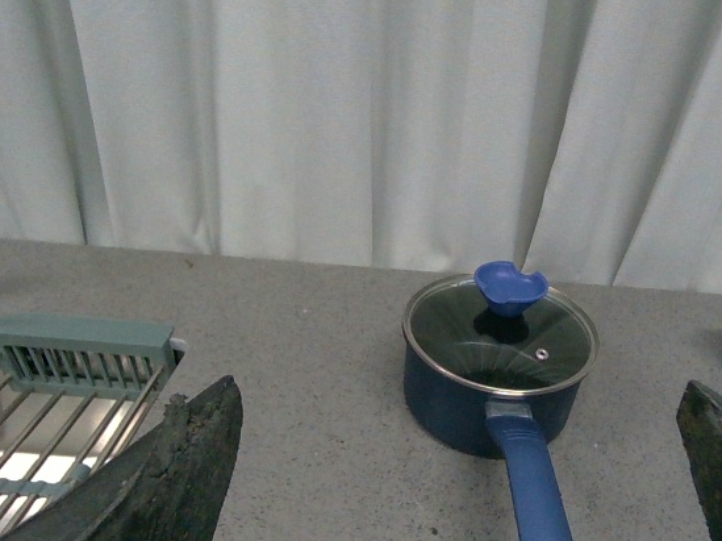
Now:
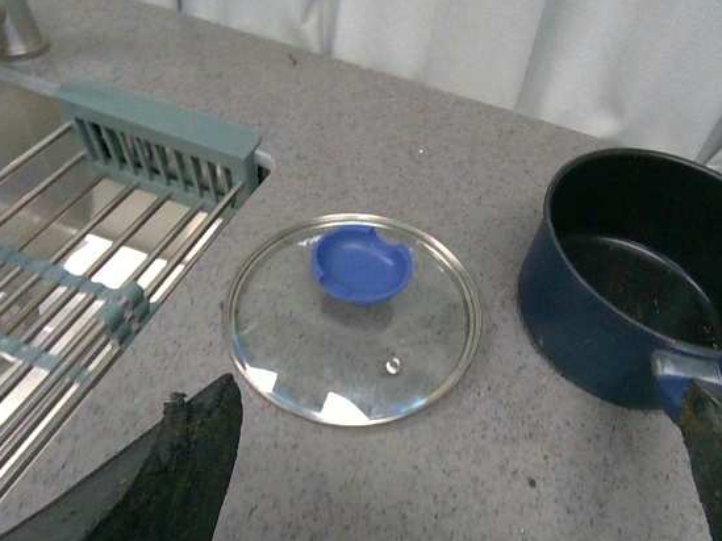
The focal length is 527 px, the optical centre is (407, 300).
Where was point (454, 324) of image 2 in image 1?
[353, 431]
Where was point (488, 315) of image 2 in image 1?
[379, 419]
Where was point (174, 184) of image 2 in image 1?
[99, 383]
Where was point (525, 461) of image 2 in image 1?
[426, 517]
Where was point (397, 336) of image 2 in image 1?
[311, 451]
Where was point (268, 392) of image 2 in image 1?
hidden
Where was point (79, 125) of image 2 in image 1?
[8, 351]
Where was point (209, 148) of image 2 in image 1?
[130, 344]
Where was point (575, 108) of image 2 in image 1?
[416, 255]
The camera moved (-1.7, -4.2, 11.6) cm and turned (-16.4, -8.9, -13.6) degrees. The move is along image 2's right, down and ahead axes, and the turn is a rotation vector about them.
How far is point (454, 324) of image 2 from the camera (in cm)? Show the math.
Same point in image 1: (353, 431)
Lens distortion: small
Corrected for the turn = (353, 431) rotated by (16.4, 8.9, 13.6) degrees = (424, 272)
Disparity in y = 272 − 324 = -52 px
Pixels from centre = 272 − 300 = -28 px
Depth = (focal length × move down − pixels from centre × move ahead) / disparity = (527 × (-4.2) − (-28) × 11.6) / (-52) = (-2213.4 − (-324.8)) / (-52) = -1888.6 / (-52) = 36.3 cm
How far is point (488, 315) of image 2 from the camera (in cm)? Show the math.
Same point in image 1: (379, 419)
Lens distortion: small
Corrected for the turn = (379, 419) rotated by (16.4, 8.9, 13.6) degrees = (452, 267)
Disparity in y = 267 − 315 = -48 px
Pixels from centre = 267 − 300 = -33 px
Depth = (focal length × move down − pixels from centre × move ahead) / disparity = (527 × (-4.2) − (-33) × 11.6) / (-48) = (-2213.4 − (-382.8)) / (-48) = -1830.6 / (-48) = 38.1 cm
